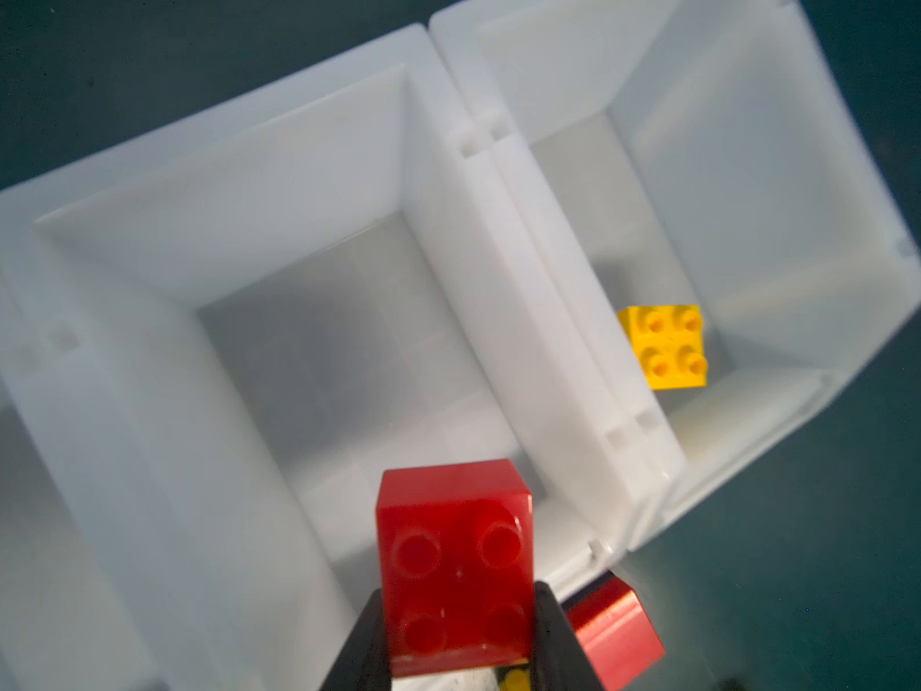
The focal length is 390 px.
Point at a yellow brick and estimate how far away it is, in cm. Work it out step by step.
Position in the image: (664, 329)
Edge pixels: (659, 306), (668, 388)
Size in pixels = √((668 - 659)² + (388 - 306)²) = 82 px
Physical size ≈ 3.2 cm
Distance = focal length · physical size / size in pixels = 390 · 3.2 / 82 = 15.2 cm
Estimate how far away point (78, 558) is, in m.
0.153
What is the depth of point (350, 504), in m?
0.168
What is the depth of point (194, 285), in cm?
14.6
